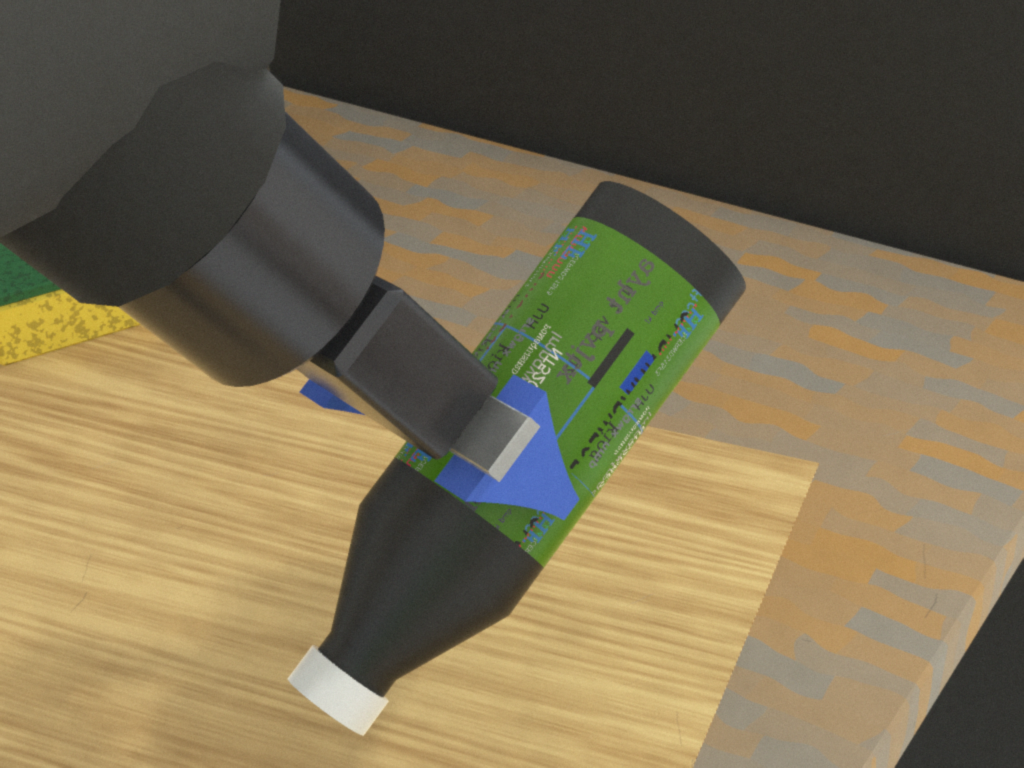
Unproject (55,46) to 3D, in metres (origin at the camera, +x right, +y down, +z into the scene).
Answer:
(-0.096, -0.071, 0.350)

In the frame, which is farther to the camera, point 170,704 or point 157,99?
point 170,704

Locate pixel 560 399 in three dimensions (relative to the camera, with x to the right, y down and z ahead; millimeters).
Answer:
(15, 5, 511)

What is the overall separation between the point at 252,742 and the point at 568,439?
0.556 feet

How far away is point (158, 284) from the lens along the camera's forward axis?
0.410m

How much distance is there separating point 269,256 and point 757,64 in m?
0.556

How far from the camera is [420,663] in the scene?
52.3cm

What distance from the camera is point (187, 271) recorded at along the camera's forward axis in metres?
0.414

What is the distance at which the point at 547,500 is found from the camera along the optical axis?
1.630 ft

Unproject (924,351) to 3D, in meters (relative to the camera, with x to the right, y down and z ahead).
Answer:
(0.203, -0.016, 0.818)

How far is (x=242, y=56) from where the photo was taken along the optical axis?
409 mm

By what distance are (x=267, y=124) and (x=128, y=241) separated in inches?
1.79

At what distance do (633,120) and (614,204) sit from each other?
1.529 feet

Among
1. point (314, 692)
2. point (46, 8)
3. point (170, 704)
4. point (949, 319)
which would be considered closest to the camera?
point (46, 8)

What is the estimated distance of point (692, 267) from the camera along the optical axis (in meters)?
0.521

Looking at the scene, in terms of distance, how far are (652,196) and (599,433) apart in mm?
470

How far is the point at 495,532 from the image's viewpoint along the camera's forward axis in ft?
1.665

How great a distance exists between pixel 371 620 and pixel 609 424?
95 mm

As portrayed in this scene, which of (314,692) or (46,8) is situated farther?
(314,692)

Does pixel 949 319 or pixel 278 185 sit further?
pixel 949 319

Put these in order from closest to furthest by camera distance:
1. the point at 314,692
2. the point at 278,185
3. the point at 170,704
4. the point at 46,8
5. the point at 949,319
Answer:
the point at 46,8, the point at 278,185, the point at 314,692, the point at 170,704, the point at 949,319

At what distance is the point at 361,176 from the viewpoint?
3.241ft

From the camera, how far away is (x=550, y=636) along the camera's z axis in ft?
2.078
